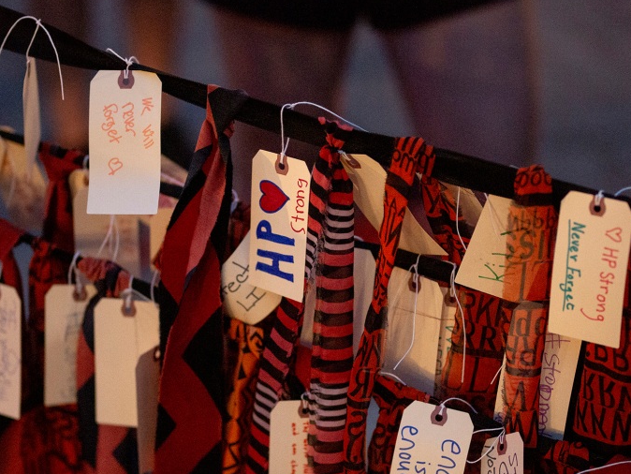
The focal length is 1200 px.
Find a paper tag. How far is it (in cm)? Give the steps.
Location: (590, 269)
Edges: (586, 340), (594, 198)
Apparent size = √((594 - 586)² + (340 - 198)²) = 142 px
Physical size ≈ 10.6 cm
Distance = focal length · physical size / apparent size = 1200 · 10.6 / 142 = 89.6 cm
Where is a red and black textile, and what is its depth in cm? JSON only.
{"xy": [194, 362], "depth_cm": 105.9}
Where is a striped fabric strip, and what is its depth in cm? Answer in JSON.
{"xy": [331, 384], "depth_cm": 100.1}
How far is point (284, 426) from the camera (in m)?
1.06
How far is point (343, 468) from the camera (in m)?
1.02
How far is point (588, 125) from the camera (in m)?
1.40
